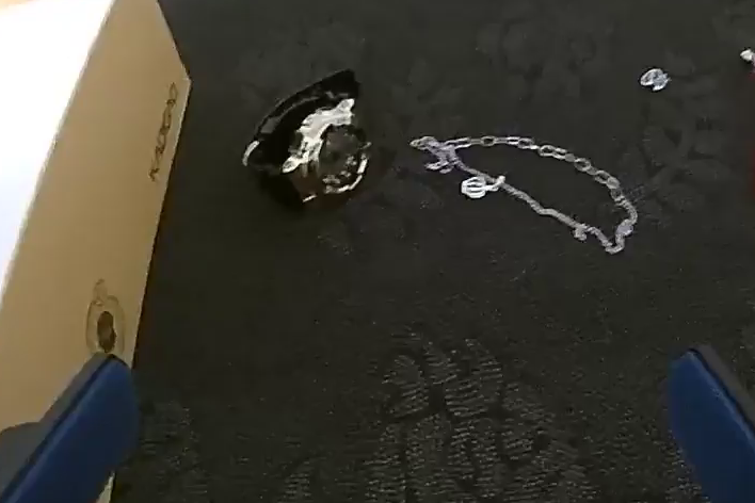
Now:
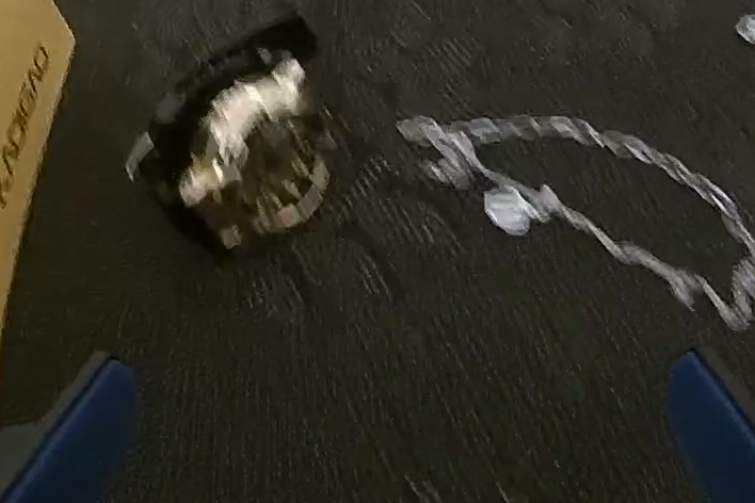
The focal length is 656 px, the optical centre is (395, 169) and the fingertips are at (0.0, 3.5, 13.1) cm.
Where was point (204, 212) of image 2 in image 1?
[295, 183]
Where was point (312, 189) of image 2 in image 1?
[359, 172]
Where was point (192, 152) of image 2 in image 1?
[291, 148]
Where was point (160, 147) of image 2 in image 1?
[263, 147]
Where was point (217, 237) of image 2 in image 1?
[300, 198]
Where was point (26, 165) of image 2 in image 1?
[167, 156]
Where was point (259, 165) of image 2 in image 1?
[328, 157]
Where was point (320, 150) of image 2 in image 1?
[364, 150]
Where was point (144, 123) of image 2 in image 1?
[252, 133]
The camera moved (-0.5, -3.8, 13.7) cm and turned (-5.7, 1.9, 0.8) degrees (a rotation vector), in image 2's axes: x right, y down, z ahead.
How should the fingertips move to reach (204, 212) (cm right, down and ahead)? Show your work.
Same point in image 1: (295, 183)
Lens distortion: small
Without the rotation = (295, 183) rotated by (5.7, -1.9, -0.8) degrees = (272, 119)
Shift in y = 119 - 212 = -93 px
Pixels from centre = 119 - 169 = -50 px
Depth = (focal length × move down - pixels from centre × move ahead) / shift = (656 × (-3.8) - (-50) × 13.7) / (-93) = (-2492.8 - (-685)) / (-93) = -1807.8 / (-93) = 19.4 cm
Right of the camera ≈ -5.8 cm
Down from the camera ≈ 1.3 cm
Offset = (right, down, depth) - fingertips = (-5.8, 1.3, 19.4) - (0.0, 3.5, 13.1) = (-5.8, -2.2, 6.3) cm
Would closing now pinch that exact spot? no
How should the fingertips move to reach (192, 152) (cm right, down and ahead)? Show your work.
Same point in image 1: (291, 148)
Lens distortion: small
Without the rotation = (291, 148) rotated by (5.7, -1.9, -0.8) degrees = (267, 84)
Shift in x = 267 - 192 = 75 px
Pixels from centre = 267 - 395 = -128 px
Depth = (focal length × move right - pixels from centre × move ahead) / shift = (656 × (-0.5) - (-128) × 13.7) / 75 = (-328 - (-1753.6)) / 75 = 1425.6 / 75 = 19.0 cm
Right of the camera ≈ -6.0 cm
Down from the camera ≈ -0.5 cm
Offset = (right, down, depth) - fingertips = (-6.0, -0.5, 19.0) - (0.0, 3.5, 13.1) = (-6.0, -4.0, 5.9) cm
Would closing now pinch that exact spot? no
